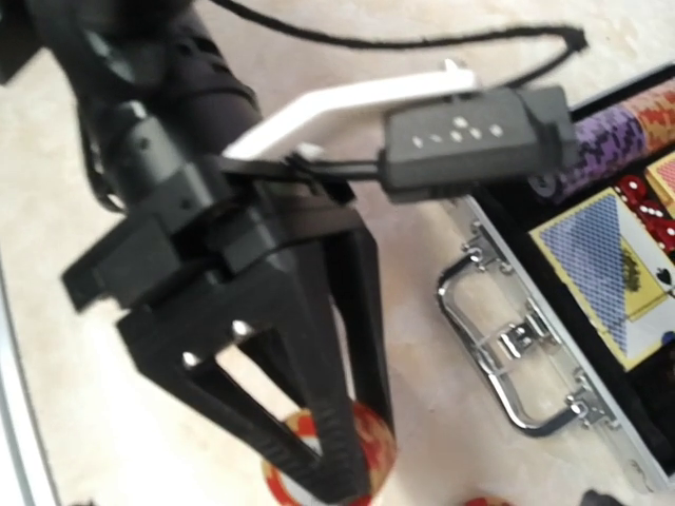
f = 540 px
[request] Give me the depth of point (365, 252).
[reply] I'd say 18.6 centimeters.
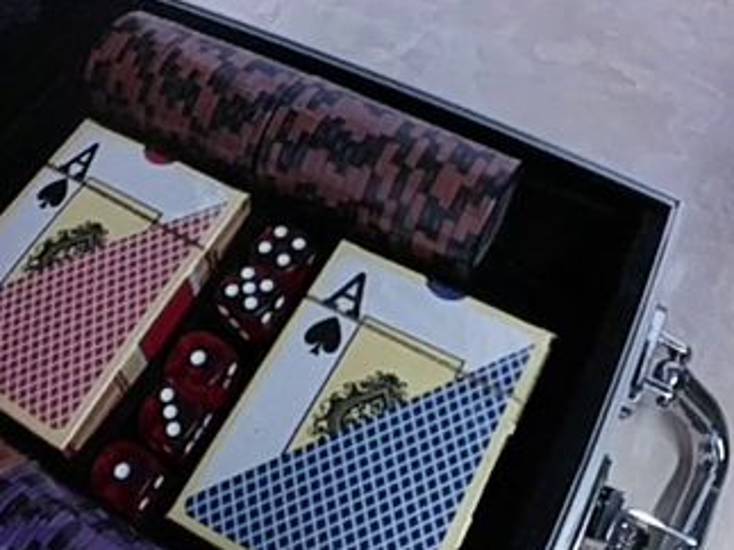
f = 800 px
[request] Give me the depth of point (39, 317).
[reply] I'd say 20.8 centimeters.
